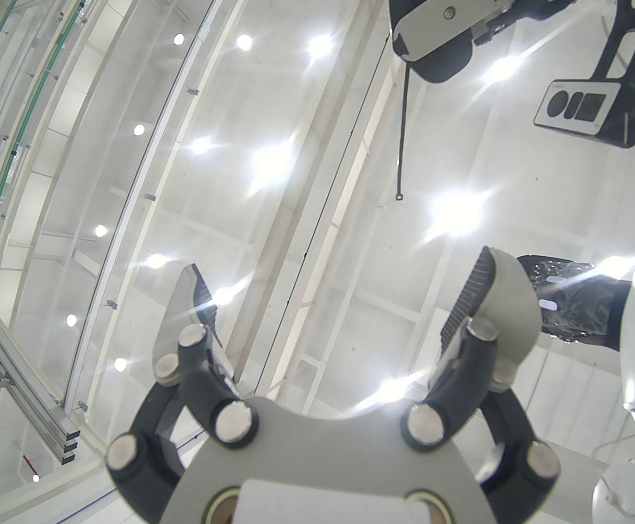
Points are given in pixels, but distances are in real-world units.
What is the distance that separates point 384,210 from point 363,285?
113.0cm

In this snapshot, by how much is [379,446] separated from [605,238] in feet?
13.896

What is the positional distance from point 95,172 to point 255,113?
292.0 centimetres

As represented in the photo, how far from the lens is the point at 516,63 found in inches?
111.11

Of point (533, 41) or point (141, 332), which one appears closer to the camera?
point (533, 41)

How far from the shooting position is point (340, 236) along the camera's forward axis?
364.2 cm

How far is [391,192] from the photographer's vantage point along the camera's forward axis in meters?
3.621

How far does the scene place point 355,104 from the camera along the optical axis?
3.584 m

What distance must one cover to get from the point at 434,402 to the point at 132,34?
595.3 cm

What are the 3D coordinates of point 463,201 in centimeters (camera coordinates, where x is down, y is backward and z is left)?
(-81.7, -332.6, -199.8)

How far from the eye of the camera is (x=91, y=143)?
3987mm

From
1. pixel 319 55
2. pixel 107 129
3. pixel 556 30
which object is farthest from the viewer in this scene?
pixel 107 129

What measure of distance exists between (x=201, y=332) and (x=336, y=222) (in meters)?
3.490

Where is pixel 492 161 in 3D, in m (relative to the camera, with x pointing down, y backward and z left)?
(-1.284, -3.115, -2.277)

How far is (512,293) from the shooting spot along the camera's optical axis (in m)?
0.079

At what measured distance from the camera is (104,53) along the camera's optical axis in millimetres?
3714

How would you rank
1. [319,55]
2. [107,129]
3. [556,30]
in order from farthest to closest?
[107,129] > [319,55] > [556,30]

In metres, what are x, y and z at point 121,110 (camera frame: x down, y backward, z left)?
(-2.523, -4.141, 3.270)

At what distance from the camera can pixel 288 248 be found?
12.846 feet

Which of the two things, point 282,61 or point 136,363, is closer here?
point 282,61

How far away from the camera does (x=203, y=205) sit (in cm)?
425.7

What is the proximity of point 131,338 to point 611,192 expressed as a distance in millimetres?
7045

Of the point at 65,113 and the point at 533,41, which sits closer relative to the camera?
the point at 533,41
